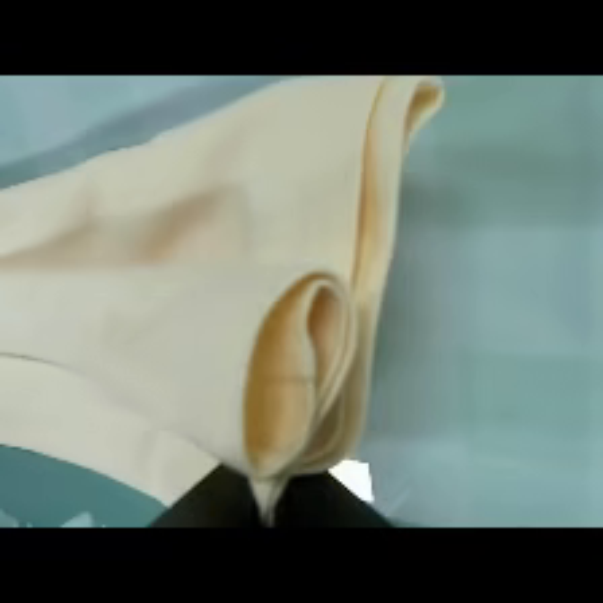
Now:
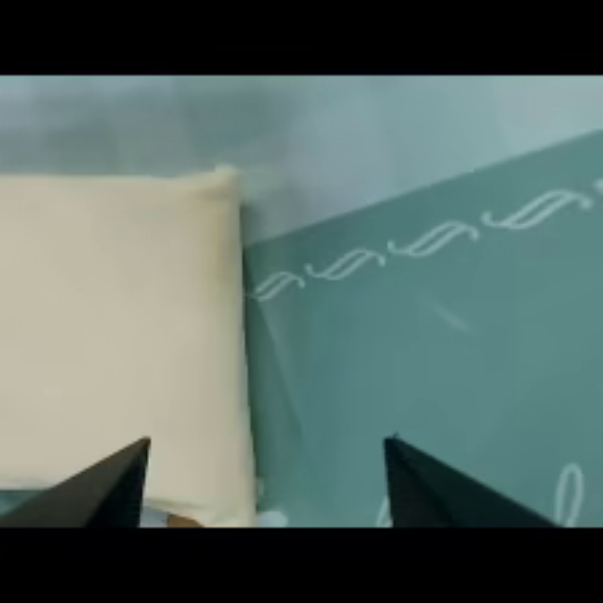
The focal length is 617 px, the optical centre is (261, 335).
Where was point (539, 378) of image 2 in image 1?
out of view
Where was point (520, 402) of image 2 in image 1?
out of view
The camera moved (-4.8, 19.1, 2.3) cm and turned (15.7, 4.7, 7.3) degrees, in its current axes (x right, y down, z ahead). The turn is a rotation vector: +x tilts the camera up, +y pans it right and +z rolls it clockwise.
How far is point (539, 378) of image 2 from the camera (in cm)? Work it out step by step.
Same point in image 1: out of view, so can't triangulate
Estimated depth ≈ 22.9 cm
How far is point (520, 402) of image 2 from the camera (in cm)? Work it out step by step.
Same point in image 1: out of view, so can't triangulate
Estimated depth ≈ 23.4 cm
